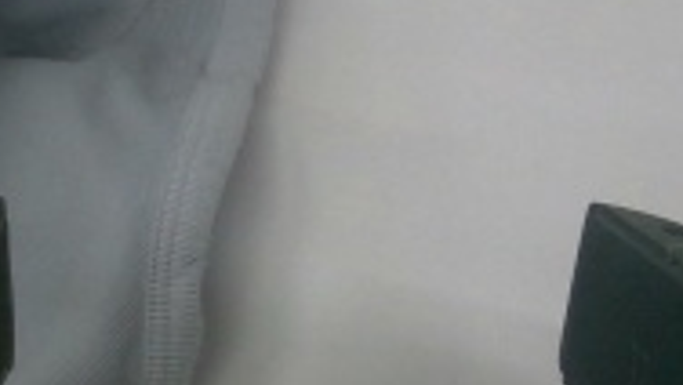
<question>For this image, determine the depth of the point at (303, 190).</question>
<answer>7.7 inches</answer>
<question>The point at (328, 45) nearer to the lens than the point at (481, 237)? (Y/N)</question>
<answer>N</answer>
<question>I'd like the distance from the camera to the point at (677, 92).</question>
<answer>8.4 inches</answer>
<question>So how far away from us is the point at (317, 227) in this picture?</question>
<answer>7.4 inches</answer>
